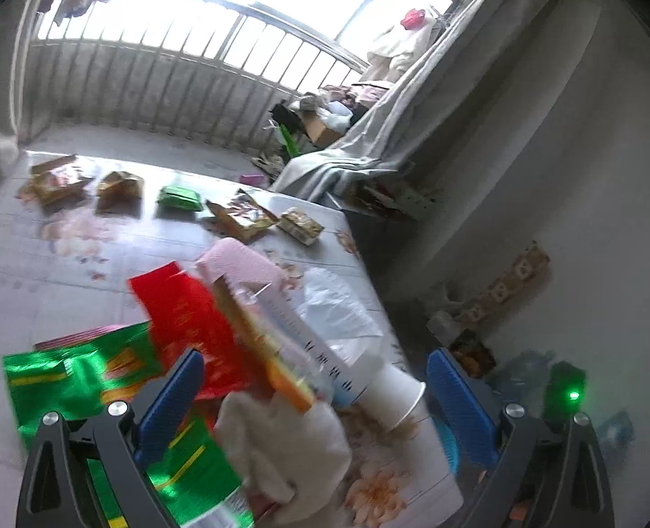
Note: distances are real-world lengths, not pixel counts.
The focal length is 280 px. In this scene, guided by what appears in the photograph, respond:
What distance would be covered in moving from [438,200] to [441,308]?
66.6 cm

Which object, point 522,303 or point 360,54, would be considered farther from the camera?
point 360,54

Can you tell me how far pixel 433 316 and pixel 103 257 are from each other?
5.189ft

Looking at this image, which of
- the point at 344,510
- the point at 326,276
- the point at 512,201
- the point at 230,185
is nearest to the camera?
the point at 344,510

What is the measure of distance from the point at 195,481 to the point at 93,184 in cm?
42.4

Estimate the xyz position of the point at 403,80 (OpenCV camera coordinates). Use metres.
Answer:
(0.337, -0.769, 0.937)

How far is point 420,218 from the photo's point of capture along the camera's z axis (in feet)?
4.318

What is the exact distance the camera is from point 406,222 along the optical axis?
48.50 inches

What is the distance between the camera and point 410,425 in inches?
12.28

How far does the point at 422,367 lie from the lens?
119.0 centimetres

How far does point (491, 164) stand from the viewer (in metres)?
1.110

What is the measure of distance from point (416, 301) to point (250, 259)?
4.856 feet

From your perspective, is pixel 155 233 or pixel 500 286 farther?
pixel 500 286

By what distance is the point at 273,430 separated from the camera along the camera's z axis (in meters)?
0.176

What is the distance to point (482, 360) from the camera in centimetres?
124.0

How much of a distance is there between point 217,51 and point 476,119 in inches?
63.73

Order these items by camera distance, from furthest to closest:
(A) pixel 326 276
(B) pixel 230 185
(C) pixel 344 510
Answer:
(B) pixel 230 185, (A) pixel 326 276, (C) pixel 344 510

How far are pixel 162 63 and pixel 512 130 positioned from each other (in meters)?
2.048

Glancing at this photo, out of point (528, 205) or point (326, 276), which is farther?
point (528, 205)

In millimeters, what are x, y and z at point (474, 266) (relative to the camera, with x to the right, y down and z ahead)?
(1006, 6, 1663)

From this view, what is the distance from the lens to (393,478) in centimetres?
24.0

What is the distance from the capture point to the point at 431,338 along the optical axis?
1.434 meters

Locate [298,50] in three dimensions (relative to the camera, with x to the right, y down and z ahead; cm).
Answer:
(-16.1, -152.0, 151.5)
